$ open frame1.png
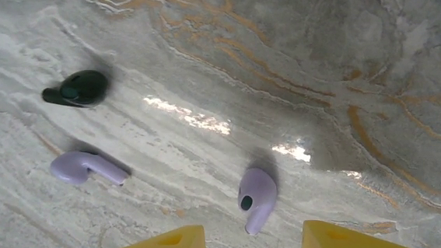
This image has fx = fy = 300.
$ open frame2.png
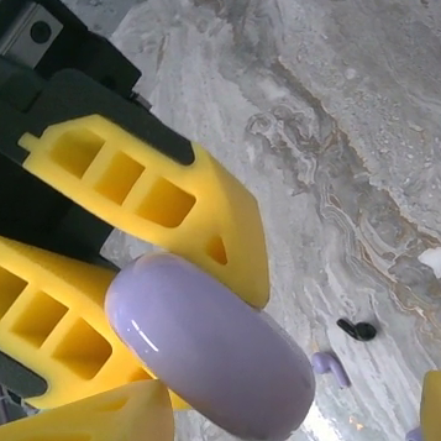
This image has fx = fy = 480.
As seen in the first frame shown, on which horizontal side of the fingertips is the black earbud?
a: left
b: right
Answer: a
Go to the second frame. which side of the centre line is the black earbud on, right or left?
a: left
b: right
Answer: b
